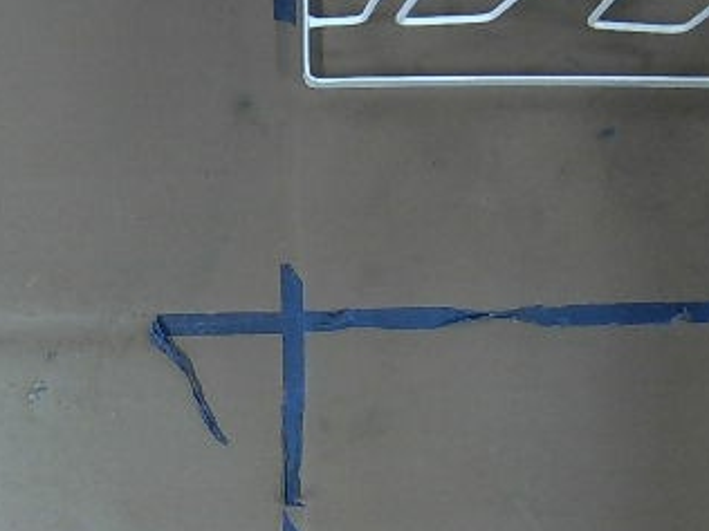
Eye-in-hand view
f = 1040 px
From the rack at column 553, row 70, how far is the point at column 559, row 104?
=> Around 1.5 cm.
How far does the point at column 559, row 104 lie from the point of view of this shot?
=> Around 49.1 cm.
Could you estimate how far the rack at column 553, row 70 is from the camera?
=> Around 49.1 cm.
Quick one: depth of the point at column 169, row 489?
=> Around 46.9 cm.
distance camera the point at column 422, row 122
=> Around 48.5 cm.
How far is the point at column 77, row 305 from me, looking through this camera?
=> Around 46.6 cm.
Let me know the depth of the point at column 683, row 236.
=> Around 49.7 cm.
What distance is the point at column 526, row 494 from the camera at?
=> Around 48.7 cm.
